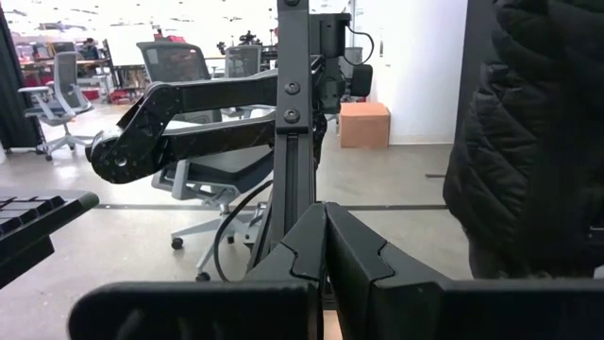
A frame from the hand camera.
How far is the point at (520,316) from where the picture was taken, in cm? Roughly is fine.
about 3 centimeters

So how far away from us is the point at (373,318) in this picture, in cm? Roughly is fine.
about 6 centimeters

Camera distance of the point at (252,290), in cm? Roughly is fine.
about 4 centimeters

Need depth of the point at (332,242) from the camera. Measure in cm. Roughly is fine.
about 9 centimeters

